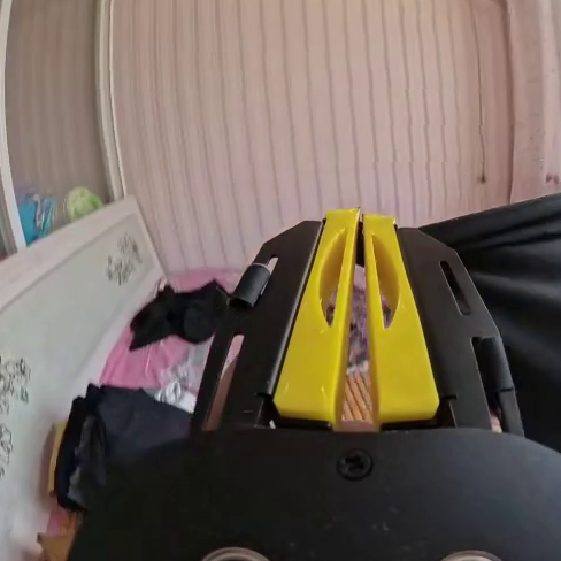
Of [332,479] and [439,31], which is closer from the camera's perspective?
[332,479]

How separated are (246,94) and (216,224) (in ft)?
2.968

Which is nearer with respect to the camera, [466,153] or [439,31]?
[439,31]

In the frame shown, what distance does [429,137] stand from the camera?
2094 millimetres

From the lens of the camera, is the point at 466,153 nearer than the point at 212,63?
No

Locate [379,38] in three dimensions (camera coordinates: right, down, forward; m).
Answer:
(0.605, -1.641, 1.717)

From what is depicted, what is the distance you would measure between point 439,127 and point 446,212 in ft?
2.283

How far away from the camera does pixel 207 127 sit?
6.437 feet

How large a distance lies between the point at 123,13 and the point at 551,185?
314.0cm

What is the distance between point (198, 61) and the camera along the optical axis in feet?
5.726

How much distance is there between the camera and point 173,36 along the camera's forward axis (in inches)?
65.13

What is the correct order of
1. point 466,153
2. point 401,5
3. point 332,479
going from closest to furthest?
point 332,479 < point 401,5 < point 466,153

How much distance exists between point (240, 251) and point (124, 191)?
91.7cm

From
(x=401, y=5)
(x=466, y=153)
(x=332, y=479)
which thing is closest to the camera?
(x=332, y=479)

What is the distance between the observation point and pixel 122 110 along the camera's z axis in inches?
72.95

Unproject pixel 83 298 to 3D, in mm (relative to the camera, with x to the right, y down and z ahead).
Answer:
(-905, 117, 1387)

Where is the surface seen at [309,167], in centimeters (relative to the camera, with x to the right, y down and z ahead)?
(18.5, -77.6, 214.3)

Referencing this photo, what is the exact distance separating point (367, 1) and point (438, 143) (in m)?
1.208

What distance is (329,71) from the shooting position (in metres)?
1.824

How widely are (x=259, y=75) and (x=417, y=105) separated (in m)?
1.177

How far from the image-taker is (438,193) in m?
2.313

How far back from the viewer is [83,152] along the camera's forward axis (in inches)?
73.71

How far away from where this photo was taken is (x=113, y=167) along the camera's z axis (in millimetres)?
1961
